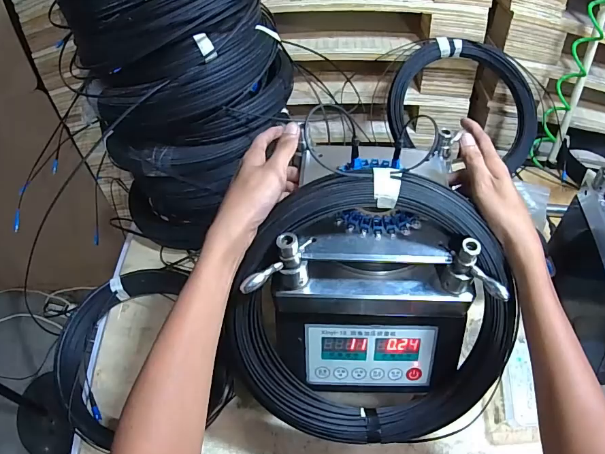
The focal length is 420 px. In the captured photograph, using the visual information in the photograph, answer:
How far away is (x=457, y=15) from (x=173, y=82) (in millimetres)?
566

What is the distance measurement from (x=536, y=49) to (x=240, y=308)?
0.809 meters

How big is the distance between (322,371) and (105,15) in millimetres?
536

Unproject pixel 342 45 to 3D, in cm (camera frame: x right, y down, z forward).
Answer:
(7.9, -38.9, 82.7)

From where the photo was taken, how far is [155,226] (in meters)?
0.774

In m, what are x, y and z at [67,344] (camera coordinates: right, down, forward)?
(-0.396, 0.181, 0.597)

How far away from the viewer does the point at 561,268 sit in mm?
624

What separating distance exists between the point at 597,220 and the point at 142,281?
0.755 meters

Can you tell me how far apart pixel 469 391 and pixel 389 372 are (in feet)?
0.329

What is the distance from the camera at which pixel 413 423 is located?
1.399 feet

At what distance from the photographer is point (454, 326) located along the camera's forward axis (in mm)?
443

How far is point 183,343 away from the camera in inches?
12.77

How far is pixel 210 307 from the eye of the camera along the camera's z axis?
1.167 ft

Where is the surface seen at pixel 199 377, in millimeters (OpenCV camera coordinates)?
(-89, 125, 330)

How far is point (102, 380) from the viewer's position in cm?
60.3

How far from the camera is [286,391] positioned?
1.418 feet

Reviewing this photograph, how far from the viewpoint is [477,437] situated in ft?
1.691
